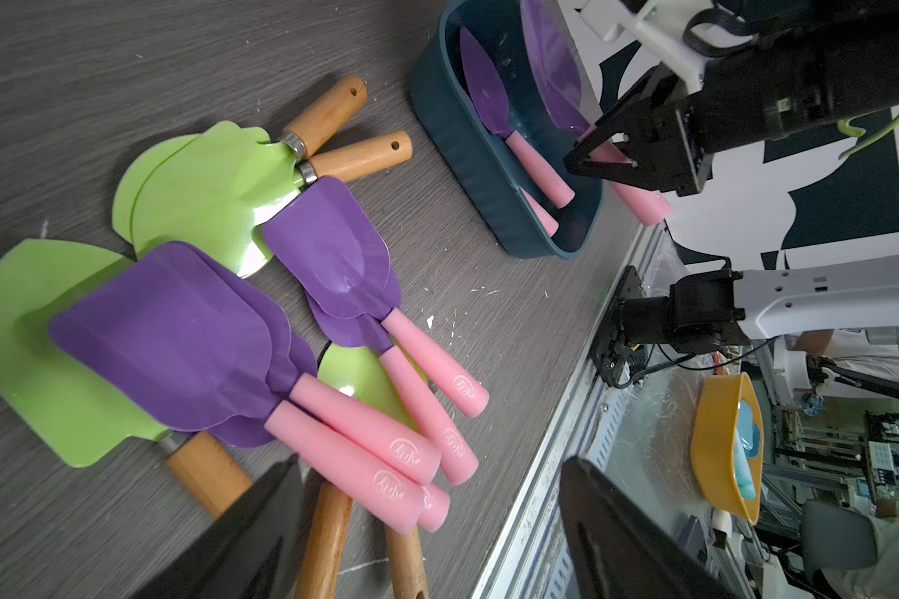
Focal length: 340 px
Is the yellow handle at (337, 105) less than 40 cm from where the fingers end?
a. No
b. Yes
b. Yes

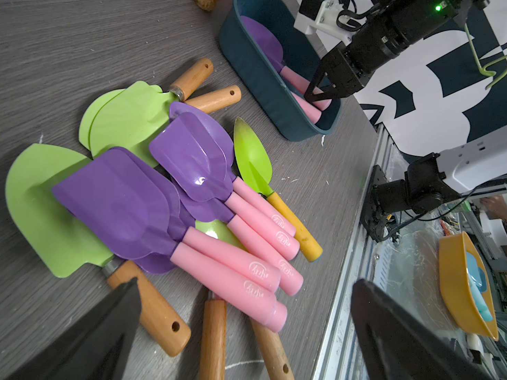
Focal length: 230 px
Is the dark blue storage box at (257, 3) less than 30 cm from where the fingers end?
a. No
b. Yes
a. No

